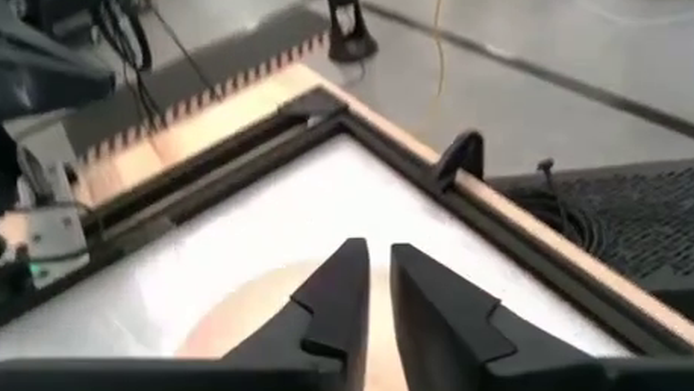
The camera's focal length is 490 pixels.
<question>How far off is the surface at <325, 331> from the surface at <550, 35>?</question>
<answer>260.6 cm.</answer>
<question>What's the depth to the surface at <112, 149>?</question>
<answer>60.9 cm.</answer>
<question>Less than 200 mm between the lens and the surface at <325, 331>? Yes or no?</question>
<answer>Yes.</answer>
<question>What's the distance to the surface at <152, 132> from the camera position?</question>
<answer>62.2 cm.</answer>
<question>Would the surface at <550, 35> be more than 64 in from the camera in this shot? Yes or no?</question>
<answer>Yes.</answer>
